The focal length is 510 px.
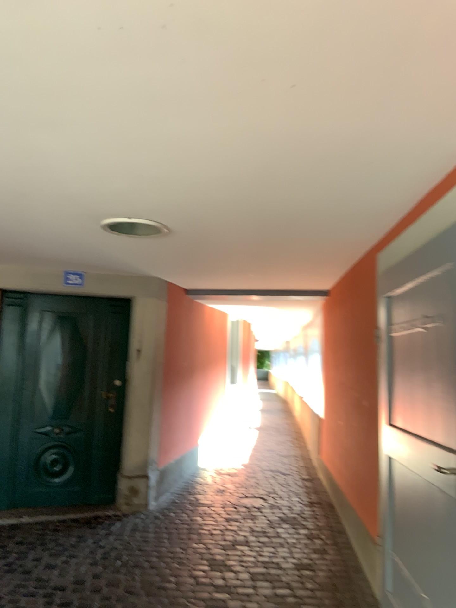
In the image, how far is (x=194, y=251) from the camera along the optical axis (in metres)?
3.56

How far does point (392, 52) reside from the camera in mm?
1248

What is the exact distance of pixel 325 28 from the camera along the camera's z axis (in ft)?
3.83

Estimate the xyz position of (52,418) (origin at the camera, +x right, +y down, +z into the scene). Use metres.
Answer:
(-1.55, 1.02, 4.47)

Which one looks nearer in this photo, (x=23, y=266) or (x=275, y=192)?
(x=275, y=192)

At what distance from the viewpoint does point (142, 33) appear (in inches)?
47.1

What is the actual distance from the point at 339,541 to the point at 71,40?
3650 mm

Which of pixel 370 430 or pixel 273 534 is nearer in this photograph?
pixel 370 430

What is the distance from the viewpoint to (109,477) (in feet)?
14.9

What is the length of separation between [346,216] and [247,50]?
146 centimetres

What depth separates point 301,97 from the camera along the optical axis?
146 centimetres

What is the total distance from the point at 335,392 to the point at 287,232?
181 centimetres

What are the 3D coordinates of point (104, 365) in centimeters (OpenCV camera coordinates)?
(-114, 58, 465)

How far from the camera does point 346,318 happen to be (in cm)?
401

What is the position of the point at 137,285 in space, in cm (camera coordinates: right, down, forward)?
(-84, -16, 468)

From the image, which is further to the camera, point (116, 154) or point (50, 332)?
point (50, 332)

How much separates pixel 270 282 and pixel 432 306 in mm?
2671

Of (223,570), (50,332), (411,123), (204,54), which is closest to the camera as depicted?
(204,54)

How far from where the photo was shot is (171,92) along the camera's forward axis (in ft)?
4.77

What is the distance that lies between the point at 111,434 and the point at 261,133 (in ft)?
11.8

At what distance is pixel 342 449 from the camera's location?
411 cm

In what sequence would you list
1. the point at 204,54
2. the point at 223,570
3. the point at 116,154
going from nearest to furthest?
the point at 204,54
the point at 116,154
the point at 223,570

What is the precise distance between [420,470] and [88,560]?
7.65 feet
